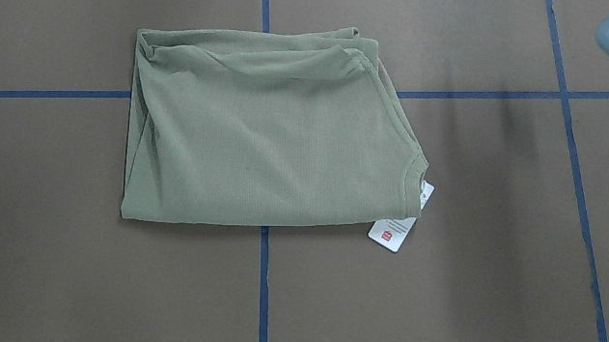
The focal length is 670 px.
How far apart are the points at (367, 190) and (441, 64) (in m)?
0.229
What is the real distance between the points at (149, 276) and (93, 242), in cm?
8.2
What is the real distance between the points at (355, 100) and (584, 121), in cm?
30.4
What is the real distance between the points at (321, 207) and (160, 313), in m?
0.229
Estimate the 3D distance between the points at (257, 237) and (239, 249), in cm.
2.6
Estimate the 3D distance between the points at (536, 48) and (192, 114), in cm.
48.0
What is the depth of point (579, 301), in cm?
80.2
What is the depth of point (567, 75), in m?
0.909
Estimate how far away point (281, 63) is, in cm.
86.7
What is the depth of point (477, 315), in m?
0.797
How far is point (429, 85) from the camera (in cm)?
90.3
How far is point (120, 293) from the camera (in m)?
0.806
